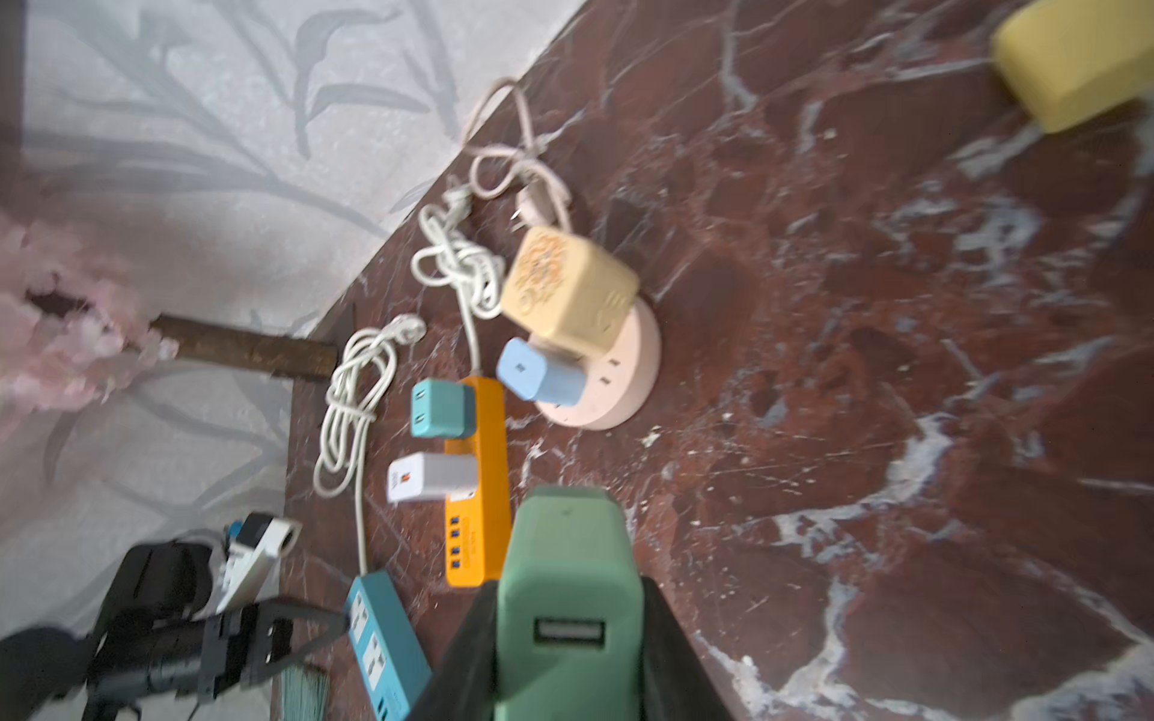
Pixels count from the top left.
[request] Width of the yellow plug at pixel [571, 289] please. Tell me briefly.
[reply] 76 millimeters, roughly.
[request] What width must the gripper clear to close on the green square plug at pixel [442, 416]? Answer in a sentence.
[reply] It's about 50 millimeters across.
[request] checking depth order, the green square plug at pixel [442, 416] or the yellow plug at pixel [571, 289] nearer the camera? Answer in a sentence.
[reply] The yellow plug sits closer.
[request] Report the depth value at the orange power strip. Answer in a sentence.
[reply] It's roughly 322 millimeters from the lens.
